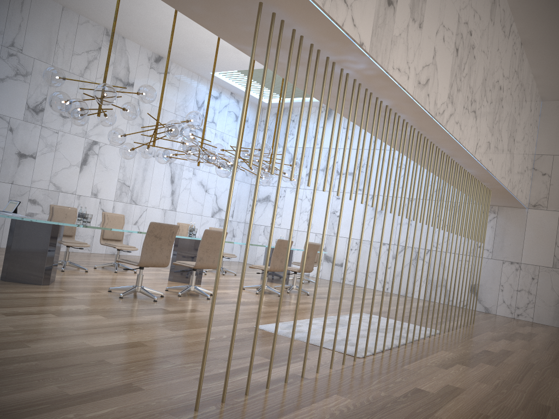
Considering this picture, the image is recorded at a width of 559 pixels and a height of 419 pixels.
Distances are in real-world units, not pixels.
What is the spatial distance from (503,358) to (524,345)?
158cm

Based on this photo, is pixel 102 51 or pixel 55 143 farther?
pixel 102 51

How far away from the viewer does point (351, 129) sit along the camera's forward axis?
13.7 meters

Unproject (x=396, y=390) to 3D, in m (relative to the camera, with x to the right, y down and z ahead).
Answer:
(0.92, 1.43, 3.84)

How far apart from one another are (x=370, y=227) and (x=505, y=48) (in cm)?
645

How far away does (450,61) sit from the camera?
17.0ft

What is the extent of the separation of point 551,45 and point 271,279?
6.92 metres

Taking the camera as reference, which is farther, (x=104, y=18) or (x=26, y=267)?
(x=104, y=18)

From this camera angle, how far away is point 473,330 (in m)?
7.95

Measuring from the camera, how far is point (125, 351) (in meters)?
3.76

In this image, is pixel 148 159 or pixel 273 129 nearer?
pixel 148 159

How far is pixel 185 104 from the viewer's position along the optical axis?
506 inches

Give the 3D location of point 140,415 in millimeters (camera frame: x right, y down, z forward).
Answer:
(-753, 1118, 2625)

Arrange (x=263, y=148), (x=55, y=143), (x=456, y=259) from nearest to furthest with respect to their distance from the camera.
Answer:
(x=263, y=148), (x=55, y=143), (x=456, y=259)

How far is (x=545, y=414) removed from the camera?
12.5ft

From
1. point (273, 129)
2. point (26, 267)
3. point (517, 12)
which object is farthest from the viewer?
point (273, 129)

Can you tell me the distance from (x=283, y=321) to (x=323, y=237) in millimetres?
2561

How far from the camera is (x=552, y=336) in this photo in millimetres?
8749

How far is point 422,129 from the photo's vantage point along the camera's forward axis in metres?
5.49

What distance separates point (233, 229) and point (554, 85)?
927cm

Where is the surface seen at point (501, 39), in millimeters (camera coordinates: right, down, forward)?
(3253, -2493, 7097)

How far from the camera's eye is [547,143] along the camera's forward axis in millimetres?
10935

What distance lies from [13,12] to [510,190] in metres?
9.82
